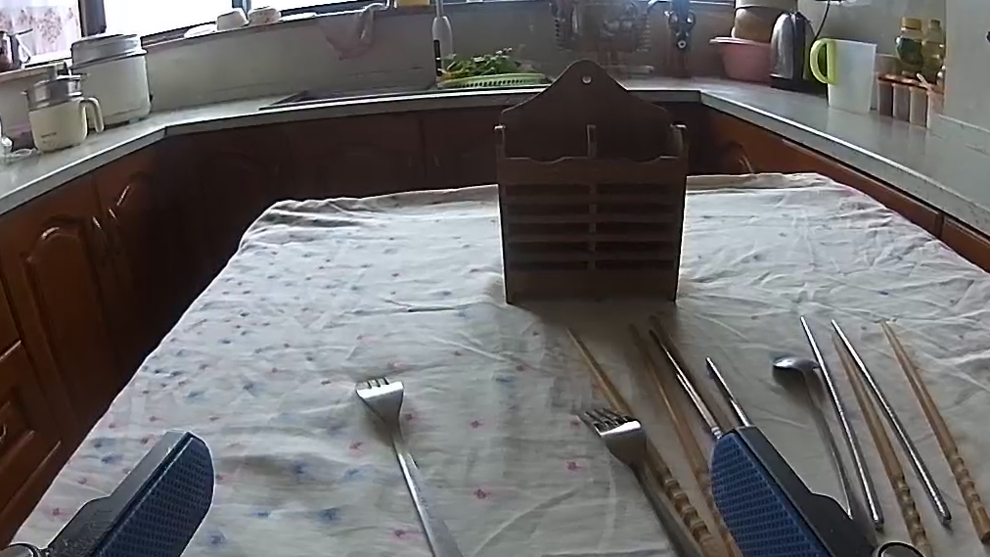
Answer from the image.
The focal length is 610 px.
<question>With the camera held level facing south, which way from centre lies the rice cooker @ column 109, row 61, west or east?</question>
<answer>east</answer>
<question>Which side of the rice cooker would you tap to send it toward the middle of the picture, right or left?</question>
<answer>left</answer>
